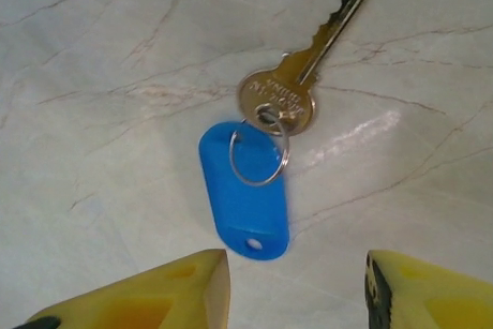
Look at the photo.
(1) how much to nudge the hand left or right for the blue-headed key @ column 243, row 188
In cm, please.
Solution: 1.4 centimetres left.
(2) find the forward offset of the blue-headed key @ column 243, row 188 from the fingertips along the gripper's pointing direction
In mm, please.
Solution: 23 millimetres.
